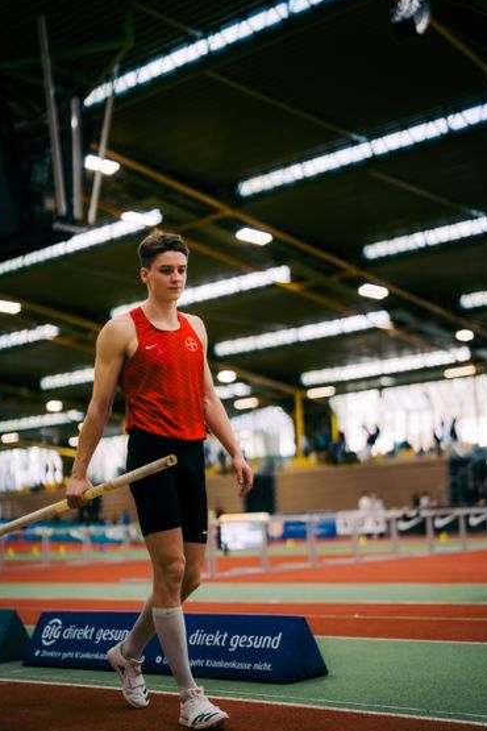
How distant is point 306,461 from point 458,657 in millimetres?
39826

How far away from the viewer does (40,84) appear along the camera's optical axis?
15519mm

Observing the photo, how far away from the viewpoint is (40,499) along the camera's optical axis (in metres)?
53.9

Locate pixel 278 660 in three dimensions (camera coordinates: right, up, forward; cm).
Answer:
(19, -162, 565)

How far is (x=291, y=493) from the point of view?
44763 mm

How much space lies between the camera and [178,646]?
4584 millimetres

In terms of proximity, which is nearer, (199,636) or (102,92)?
(199,636)

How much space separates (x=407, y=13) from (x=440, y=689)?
841 cm

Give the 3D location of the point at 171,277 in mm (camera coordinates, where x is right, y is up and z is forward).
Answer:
(-336, 413, 4815)

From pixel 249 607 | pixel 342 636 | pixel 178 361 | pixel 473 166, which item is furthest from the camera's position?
pixel 473 166

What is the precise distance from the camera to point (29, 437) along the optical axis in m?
59.5

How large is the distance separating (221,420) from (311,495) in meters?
39.6

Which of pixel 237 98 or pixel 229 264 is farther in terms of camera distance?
pixel 229 264

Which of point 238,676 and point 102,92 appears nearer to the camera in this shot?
point 238,676

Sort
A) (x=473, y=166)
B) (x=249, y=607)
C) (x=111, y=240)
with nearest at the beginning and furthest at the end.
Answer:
(x=249, y=607), (x=473, y=166), (x=111, y=240)

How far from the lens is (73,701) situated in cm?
540

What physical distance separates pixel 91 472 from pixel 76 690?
5092 centimetres

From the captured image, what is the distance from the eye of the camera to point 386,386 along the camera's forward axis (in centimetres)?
4807

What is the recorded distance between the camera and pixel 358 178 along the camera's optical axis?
23.7 meters

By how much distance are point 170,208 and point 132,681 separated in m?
21.5

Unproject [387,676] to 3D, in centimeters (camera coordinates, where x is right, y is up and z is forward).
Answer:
(80, -173, 573)

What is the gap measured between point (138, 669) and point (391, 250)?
25.1 m

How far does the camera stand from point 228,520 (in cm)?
1783
